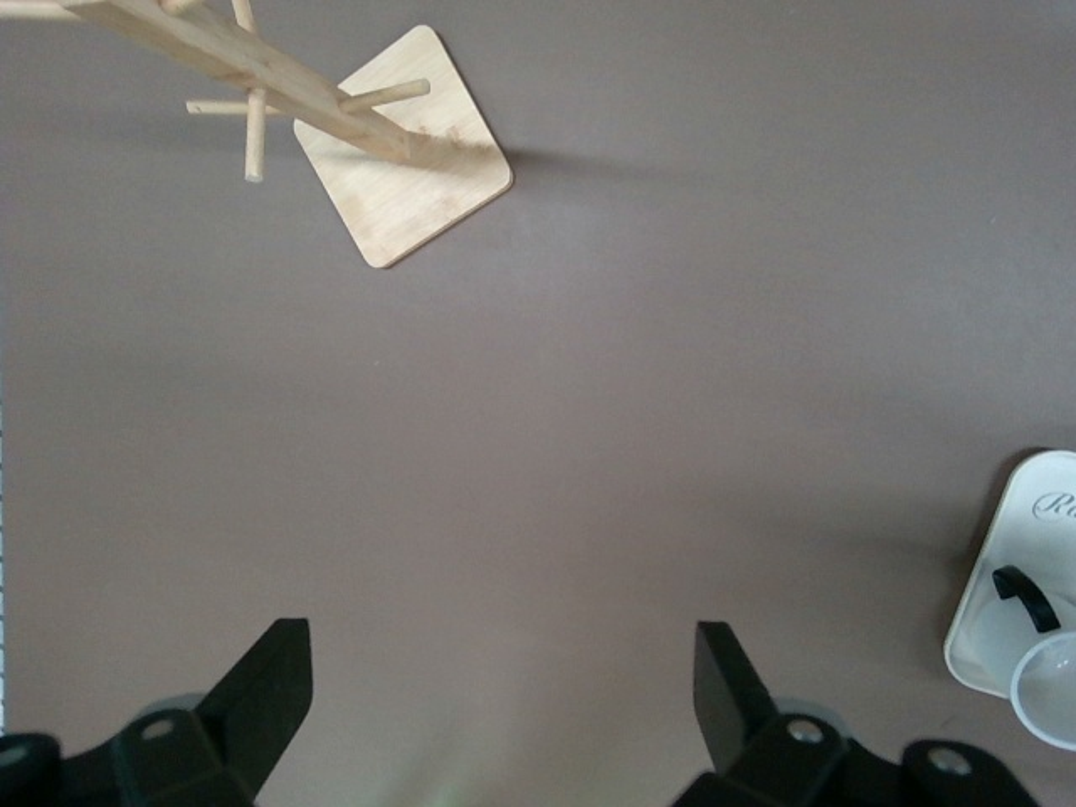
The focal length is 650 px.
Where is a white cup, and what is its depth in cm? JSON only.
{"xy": [1048, 701], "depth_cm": 52.0}
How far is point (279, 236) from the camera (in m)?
0.637
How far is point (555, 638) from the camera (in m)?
0.647
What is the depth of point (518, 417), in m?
0.619
